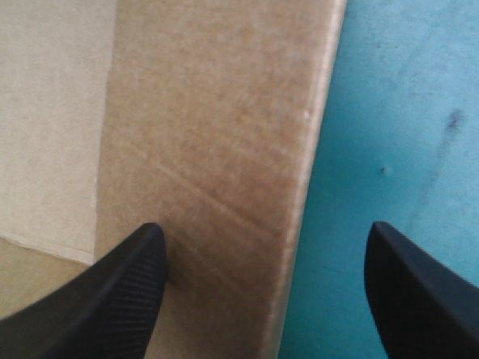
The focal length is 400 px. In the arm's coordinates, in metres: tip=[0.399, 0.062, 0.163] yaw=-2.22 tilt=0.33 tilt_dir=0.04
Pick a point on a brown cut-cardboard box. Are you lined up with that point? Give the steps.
Brown cut-cardboard box: at (192, 180)
Where the gripper would land: (262, 251)
Error right in the picture ≈ -0.024 m
Error up in the picture ≈ 0.020 m
Picture right, in the arm's axes = (cos(yaw), sin(yaw)) = (cos(-2.22), sin(-2.22)) = (-0.605, -0.797)
Picture up, in the arm's axes = (-sin(yaw), cos(yaw)) = (0.797, -0.605)
Move = error right * picture right + error up * picture up = -0.024 * (-0.605, -0.797) + 0.020 * (0.797, -0.605) = (0.030, 0.007) m
Goal = tip + move = (0.399, 0.062) + (0.030, 0.007) = (0.429, 0.069) m
Distance to move = sqrt(0.030^2 + 0.007^2) = 0.031 m
Lined up (within 0.02 m)? 0.031 >= 0.02, so no
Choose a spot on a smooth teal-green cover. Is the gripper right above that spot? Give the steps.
Smooth teal-green cover: at (417, 150)
Where the gripper would land: (262, 251)
Error right in the picture ≈ 0.057 m
Error up in the picture ≈ 0.024 m
Picture right, in the arm's axes = (cos(yaw), sin(yaw)) = (cos(-2.22), sin(-2.22)) = (-0.605, -0.797)
Picture up, in the arm's axes = (-sin(yaw), cos(yaw)) = (0.797, -0.605)
Move = error right * picture right + error up * picture up = 0.057 * (-0.605, -0.797) + 0.024 * (0.797, -0.605) = (-0.015, -0.060) m
Goal = tip + move = (0.399, 0.062) + (-0.015, -0.060) = (0.384, 0.002) m
Distance to move = sqrt((-0.015)^2 + (-0.060)^2) = 0.062 m
Lined up (within 0.02 m)? 0.062 >= 0.02, so no
